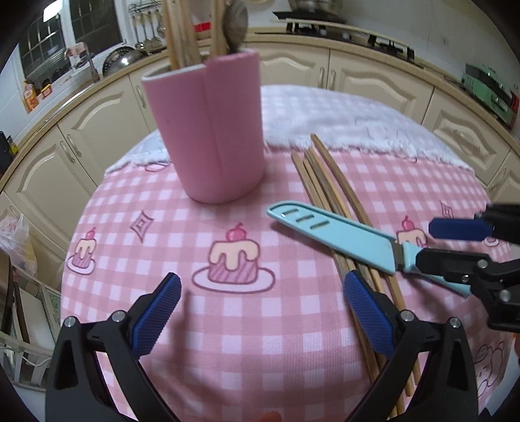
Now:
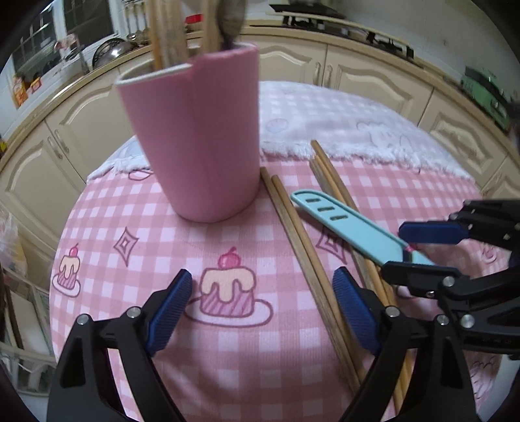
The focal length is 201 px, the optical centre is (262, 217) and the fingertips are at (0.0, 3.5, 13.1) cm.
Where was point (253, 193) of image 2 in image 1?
[259, 178]
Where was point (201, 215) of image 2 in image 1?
[212, 196]
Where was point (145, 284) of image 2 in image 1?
[158, 257]
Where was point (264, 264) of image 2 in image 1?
[267, 237]
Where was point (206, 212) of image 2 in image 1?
[216, 193]
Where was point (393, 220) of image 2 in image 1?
[389, 201]
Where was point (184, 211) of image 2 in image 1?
[197, 193]
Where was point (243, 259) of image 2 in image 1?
[249, 232]
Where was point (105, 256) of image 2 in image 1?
[122, 235]
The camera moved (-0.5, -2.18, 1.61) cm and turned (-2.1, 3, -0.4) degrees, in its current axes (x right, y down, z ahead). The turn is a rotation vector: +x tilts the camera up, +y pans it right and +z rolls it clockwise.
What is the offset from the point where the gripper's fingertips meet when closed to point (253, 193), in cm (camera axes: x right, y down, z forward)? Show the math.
Same point in image 1: (259, 178)
Lens distortion: small
Corrected for the turn = (259, 178) rotated by (2.1, -3, 0.4) degrees = (249, 170)
Shift in y = 170 - 193 = -23 px
Pixels from centre = 170 - 217 = -47 px
Depth = (focal length × move down - pixels from centre × move ahead) / shift = (201 × (-2.18) - (-47) × 1.61) / (-23) = (-438.18 - (-75.67)) / (-23) = -362.51 / (-23) = 15.8 cm
Right of the camera = (x - centre x) × depth / focal length = (253 - 262) × 15.8 / 201 = -0.7 cm
Down from the camera = (y - centre y) × depth / focal length = (193 - 217) × 15.8 / 201 = -1.9 cm
Offset = (right, down, depth) - fingertips = (-0.7, -1.9, 15.8) - (0.0, 3.5, 13.1) = (-0.7, -5.4, 2.7) cm
Would the fingertips close on that exact spot? no
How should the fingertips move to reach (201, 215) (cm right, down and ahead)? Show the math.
Same point in image 1: (212, 196)
Lens distortion: small
Corrected for the turn = (212, 196) rotated by (2.1, -3, 0.4) degrees = (201, 188)
Shift in y = 188 - 215 = -27 px
Pixels from centre = 188 - 217 = -29 px
Depth = (focal length × move down - pixels from centre × move ahead) / shift = (201 × (-2.18) - (-29) × 1.61) / (-27) = (-438.18 - (-46.69)) / (-27) = -391.49 / (-27) = 14.5 cm
Right of the camera = (x - centre x) × depth / focal length = (201 - 262) × 14.5 / 201 = -4.4 cm
Down from the camera = (y - centre y) × depth / focal length = (215 - 217) × 14.5 / 201 = -0.1 cm
Offset = (right, down, depth) - fingertips = (-4.4, -0.1, 14.5) - (0.0, 3.5, 13.1) = (-4.4, -3.6, 1.4) cm
Would the fingertips close on that exact spot? no
